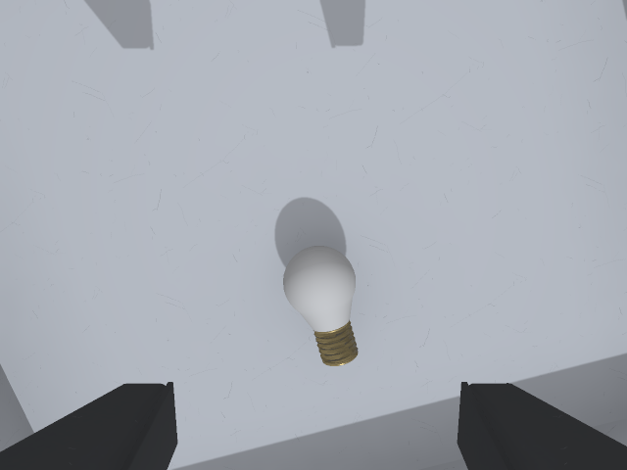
Between the tray at (285, 157) and the surface at (76, 303), the distance is 3.3 inches.
Between the surface at (25, 132) and the bulb at (324, 300), the distance is 4.0 inches.
Between the surface at (179, 467) and the surface at (242, 371), the distance is 1.7 inches.
Between the surface at (60, 40) and the surface at (30, 23), the distance is 0.4 inches.
The distance from the camera to the surface at (489, 95) is 6.1 inches.
